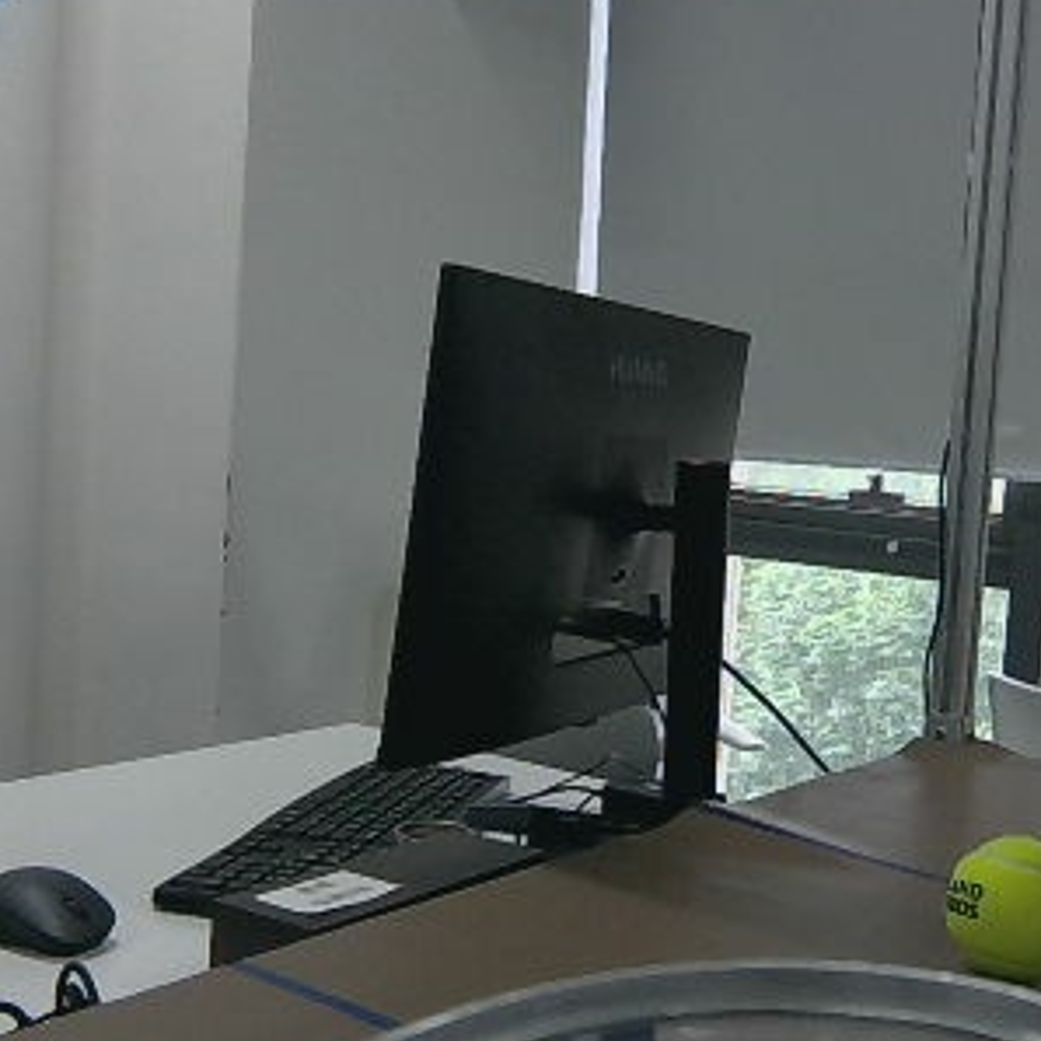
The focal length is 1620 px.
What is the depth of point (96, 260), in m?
2.450
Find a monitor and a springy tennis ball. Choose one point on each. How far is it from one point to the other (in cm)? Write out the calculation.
Monitor: pixel (578, 434), depth ≈ 114.5 cm
Springy tennis ball: pixel (1011, 896), depth ≈ 78.0 cm
Difference across the image ≈ 32.8 cm
Depth difference = 114.5 − 78.0 = 36.5 cm
Distance = √(difference across the image² + depth difference²) = √(32.8² + 36.5²) = 49.1 cm
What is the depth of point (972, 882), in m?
0.791
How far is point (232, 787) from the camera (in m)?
1.458
